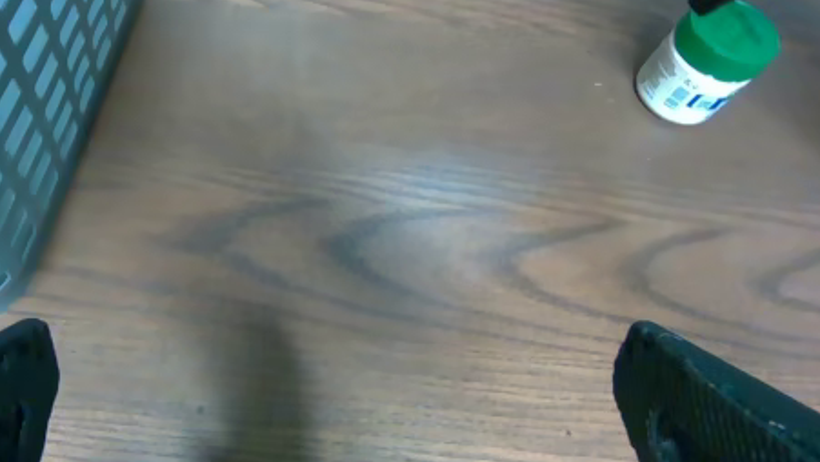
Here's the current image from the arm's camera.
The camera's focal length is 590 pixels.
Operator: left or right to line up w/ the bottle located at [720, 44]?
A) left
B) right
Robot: B
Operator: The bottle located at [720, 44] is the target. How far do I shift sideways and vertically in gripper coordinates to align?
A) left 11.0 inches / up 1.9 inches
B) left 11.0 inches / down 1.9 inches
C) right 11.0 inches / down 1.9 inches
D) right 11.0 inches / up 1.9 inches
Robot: C
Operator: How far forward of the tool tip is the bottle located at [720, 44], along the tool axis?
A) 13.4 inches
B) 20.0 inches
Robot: A
